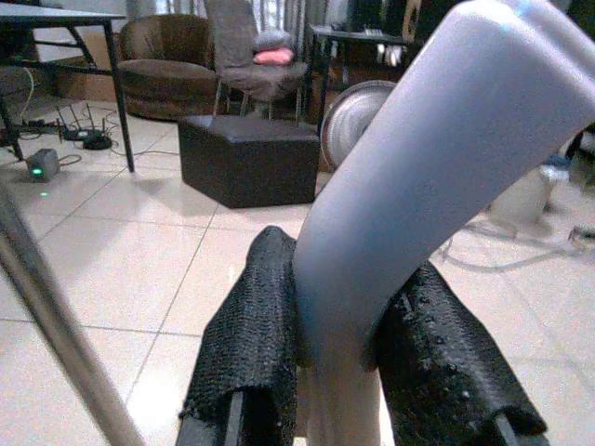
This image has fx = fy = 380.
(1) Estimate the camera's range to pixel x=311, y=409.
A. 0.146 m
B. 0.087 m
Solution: B. 0.087 m
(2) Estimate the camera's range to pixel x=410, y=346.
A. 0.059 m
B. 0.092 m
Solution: A. 0.059 m
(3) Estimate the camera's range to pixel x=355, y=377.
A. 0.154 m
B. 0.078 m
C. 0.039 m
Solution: B. 0.078 m
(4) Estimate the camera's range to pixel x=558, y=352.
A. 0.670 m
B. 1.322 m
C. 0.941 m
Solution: C. 0.941 m
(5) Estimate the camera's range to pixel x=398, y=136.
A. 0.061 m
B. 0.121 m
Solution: A. 0.061 m
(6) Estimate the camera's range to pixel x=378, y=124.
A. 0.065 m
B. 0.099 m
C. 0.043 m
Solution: A. 0.065 m
